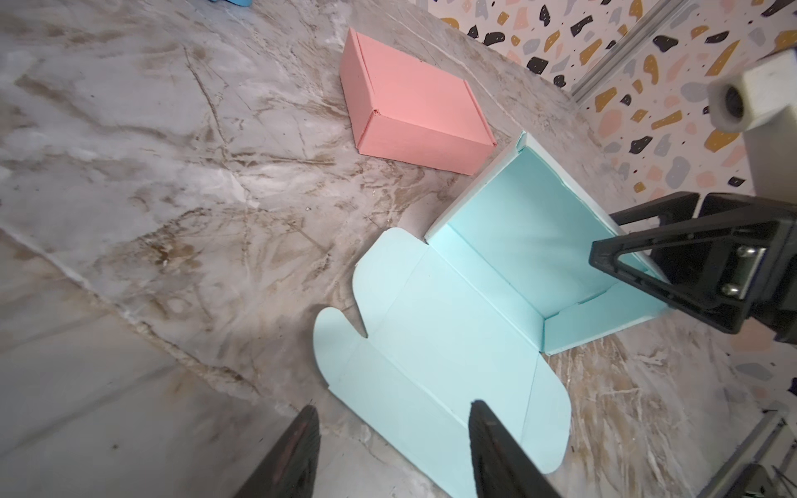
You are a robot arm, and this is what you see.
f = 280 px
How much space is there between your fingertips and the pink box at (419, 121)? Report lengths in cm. ~23.4 centimeters
